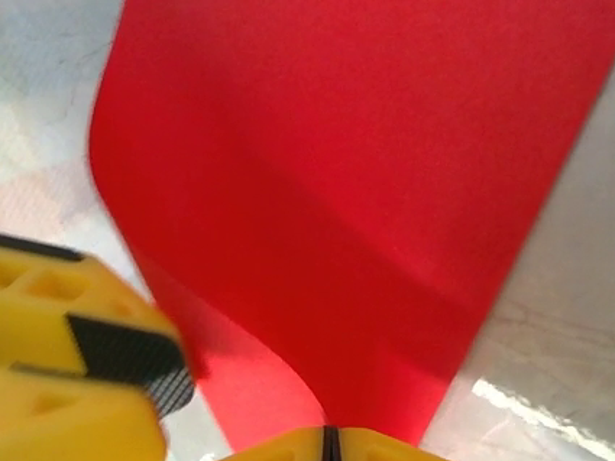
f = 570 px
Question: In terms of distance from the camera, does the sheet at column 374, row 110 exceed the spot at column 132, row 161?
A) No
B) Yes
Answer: A) No

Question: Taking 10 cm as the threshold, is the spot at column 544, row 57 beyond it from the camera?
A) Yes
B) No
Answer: B) No

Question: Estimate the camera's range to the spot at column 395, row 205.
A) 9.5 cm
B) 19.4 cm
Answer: A) 9.5 cm

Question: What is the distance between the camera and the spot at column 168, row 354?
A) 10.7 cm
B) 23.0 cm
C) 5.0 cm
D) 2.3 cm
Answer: A) 10.7 cm

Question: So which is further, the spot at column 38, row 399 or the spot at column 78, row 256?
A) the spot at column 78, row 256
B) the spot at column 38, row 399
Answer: A) the spot at column 78, row 256

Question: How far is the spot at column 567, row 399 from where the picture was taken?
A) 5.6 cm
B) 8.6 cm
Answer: B) 8.6 cm

